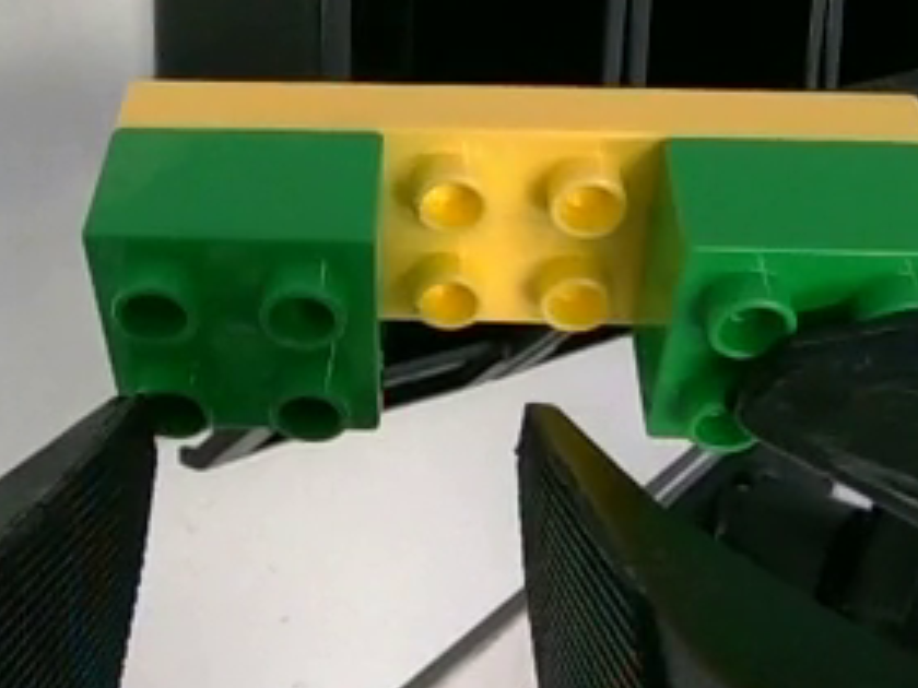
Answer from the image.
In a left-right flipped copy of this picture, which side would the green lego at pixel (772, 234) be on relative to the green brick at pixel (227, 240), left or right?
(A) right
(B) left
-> B
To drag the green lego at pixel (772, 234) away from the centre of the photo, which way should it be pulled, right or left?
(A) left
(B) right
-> B
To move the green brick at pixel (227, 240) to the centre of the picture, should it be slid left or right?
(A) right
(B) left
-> A
